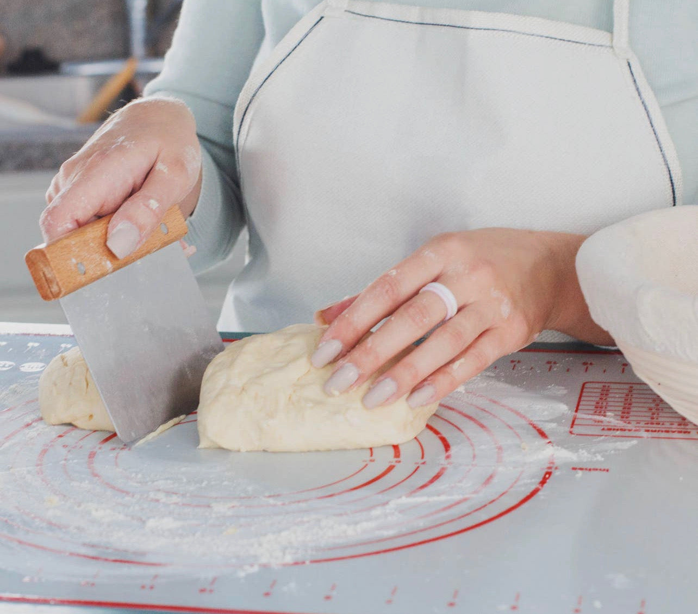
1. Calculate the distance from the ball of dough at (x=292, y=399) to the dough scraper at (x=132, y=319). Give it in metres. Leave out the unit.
0.117
